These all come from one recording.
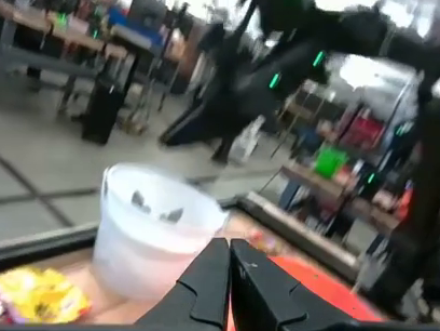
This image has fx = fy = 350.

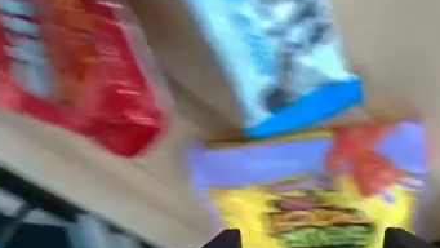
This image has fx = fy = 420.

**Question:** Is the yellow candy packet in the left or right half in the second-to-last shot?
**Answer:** left

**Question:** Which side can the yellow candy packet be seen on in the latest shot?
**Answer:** right

